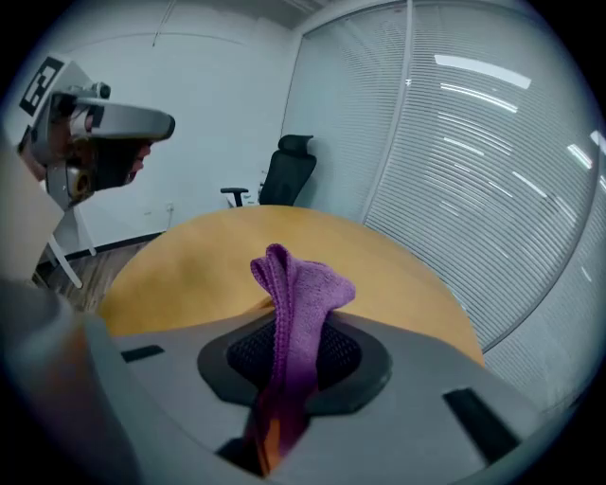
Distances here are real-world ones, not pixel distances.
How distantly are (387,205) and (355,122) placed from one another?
1.909 feet

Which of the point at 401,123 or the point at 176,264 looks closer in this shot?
the point at 176,264

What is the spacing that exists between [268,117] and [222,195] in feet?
3.404

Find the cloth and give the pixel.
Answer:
[295, 304]

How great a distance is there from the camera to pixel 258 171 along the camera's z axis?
5.219ft

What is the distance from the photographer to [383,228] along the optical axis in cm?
77.6

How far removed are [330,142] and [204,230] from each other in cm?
102.0

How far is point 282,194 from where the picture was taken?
1159mm

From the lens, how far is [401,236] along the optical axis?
27.78 inches

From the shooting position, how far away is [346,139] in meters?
0.836

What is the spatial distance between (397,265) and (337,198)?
27.04 inches

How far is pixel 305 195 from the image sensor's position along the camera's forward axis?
4.169ft

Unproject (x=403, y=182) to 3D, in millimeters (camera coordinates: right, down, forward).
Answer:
(537, -303, 633)

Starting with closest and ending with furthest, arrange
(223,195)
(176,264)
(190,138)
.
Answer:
(176,264) → (190,138) → (223,195)

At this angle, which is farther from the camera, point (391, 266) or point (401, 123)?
point (401, 123)

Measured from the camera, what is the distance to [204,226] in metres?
0.408

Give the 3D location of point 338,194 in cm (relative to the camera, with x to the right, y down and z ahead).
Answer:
(26.4, -32.8, 99.9)

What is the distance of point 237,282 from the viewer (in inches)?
10.69
